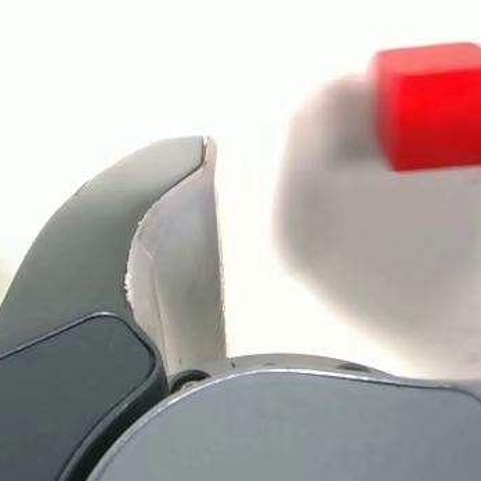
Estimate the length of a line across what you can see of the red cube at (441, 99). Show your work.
Real size ≈ 5.0 cm
Edge pixels: (438, 45), (447, 168)
Size in the image = √((447 − 438)² + (168 − 45)²) = 123 px
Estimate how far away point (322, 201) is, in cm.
26.3
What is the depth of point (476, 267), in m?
0.27
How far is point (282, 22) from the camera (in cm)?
22.7
